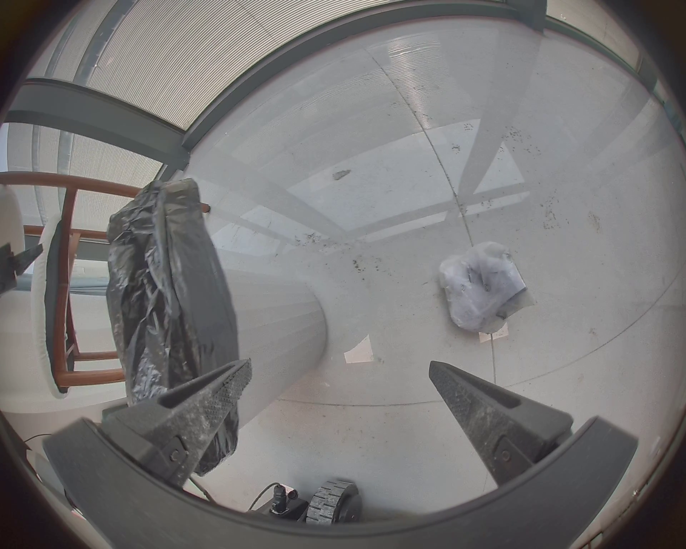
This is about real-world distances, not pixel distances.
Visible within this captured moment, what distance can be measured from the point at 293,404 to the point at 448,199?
1.521 feet

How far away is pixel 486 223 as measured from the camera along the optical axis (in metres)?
0.22

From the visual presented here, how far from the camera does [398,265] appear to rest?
26.5 cm

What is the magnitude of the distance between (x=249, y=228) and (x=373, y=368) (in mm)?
368

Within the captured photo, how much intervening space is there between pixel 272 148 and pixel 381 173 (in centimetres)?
28.4

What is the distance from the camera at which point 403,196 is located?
0.865ft

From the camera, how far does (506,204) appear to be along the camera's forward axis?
0.20 metres

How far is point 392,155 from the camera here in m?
0.27

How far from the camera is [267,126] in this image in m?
0.39

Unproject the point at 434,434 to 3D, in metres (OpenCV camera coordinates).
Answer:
(0.151, 0.261, 0.225)

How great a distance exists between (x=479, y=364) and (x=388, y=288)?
0.18 m

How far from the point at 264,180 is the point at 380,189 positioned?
0.859 ft

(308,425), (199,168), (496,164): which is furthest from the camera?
(199,168)

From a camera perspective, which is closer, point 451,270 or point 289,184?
point 451,270

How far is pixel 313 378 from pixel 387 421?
15.2 cm

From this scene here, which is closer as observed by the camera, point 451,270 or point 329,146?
point 451,270

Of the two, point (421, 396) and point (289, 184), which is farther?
point (289, 184)

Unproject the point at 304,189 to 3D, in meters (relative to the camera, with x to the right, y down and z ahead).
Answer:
(-0.071, -0.161, 0.327)

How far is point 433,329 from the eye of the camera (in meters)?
0.24

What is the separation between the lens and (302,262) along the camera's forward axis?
1.071 ft

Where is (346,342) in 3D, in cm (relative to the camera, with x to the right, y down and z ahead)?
(0.6, 10.9, 29.1)

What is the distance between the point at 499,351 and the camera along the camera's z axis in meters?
0.20

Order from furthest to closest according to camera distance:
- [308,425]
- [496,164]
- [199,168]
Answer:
1. [199,168]
2. [308,425]
3. [496,164]
